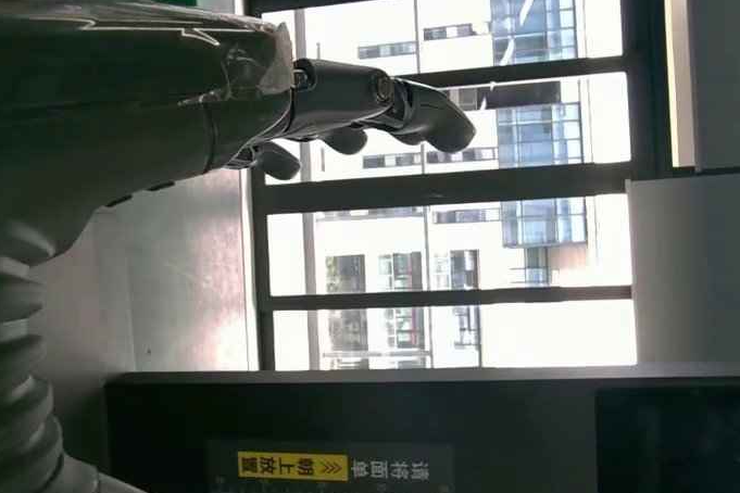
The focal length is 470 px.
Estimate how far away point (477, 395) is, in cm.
33.1
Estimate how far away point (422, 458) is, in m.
0.336
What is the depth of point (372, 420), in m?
0.342
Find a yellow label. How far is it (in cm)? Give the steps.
Pixel: (288, 466)
Endpoints: (238, 465), (346, 468)
Size in the image = √((346 - 238)² + (468 - 465)²) = 108 px
True size ≈ 8.4 cm
Distance = focal length × true size / size in the image = 470 × 8.4 / 108 = 36.6 cm
